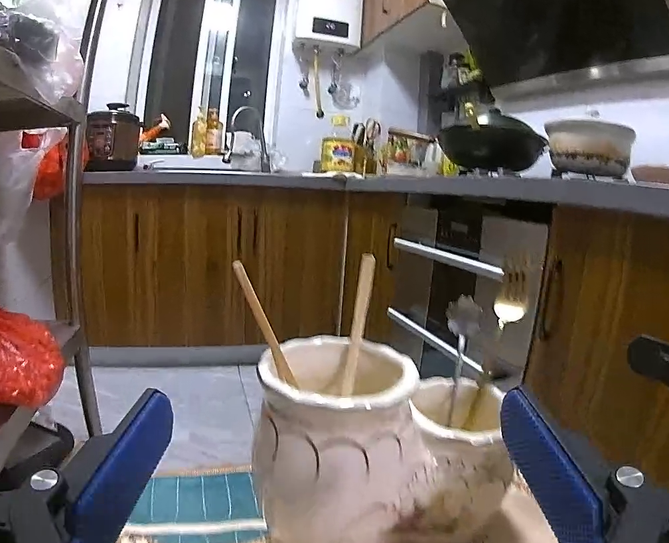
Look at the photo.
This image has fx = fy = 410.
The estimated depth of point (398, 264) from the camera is 4 feet.
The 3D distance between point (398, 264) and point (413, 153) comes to 3 feet.
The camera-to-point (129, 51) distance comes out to 5 feet.
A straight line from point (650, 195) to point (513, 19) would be 3 feet long.
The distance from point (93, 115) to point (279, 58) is 4 feet.
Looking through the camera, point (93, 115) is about 4 feet away.
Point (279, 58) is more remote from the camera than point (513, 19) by 3 feet.
